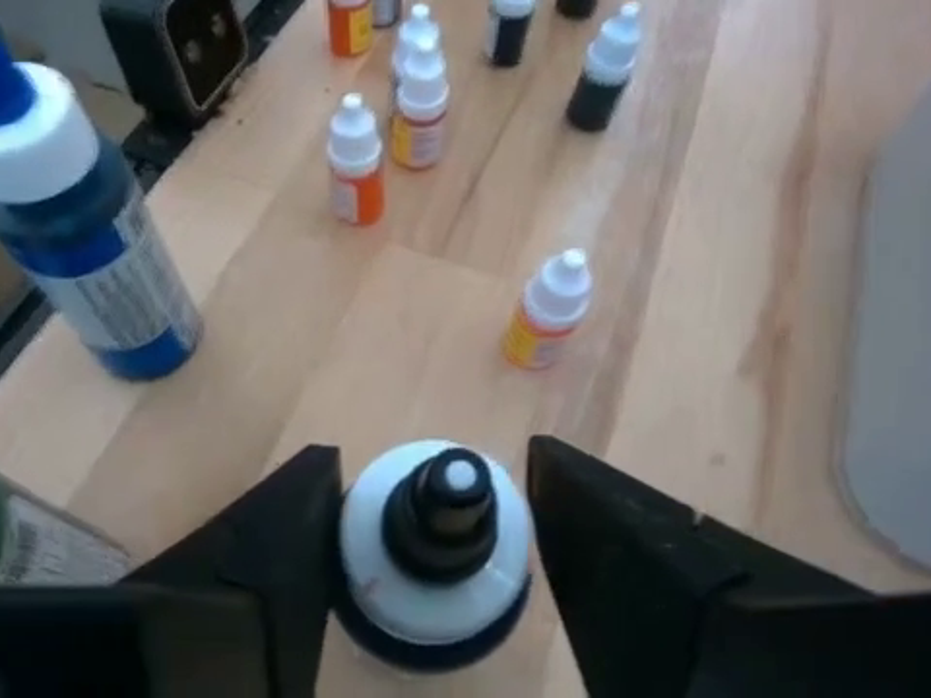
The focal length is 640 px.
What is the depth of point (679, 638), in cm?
6.4
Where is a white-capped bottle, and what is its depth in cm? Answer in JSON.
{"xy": [357, 181], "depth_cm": 21.5}
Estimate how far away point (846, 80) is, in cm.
27.5
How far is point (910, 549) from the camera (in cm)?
17.3
